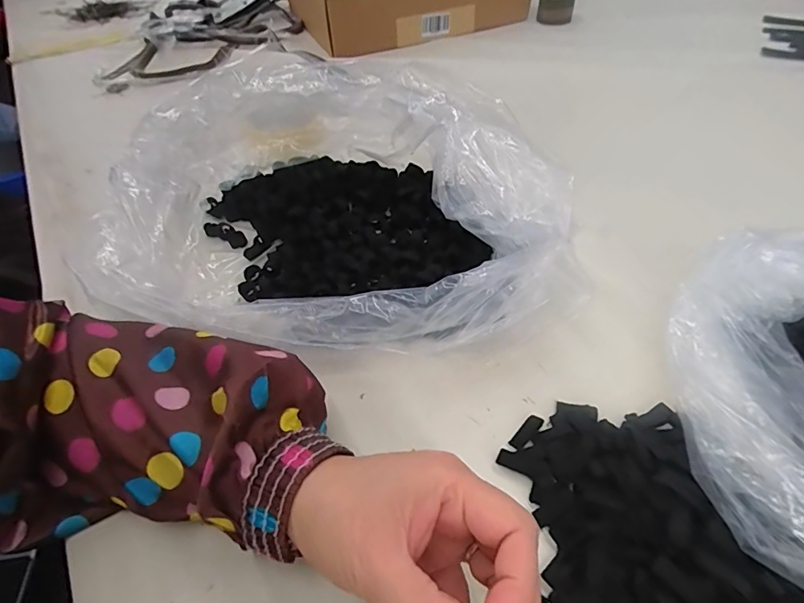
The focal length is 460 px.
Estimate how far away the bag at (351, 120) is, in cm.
36.2
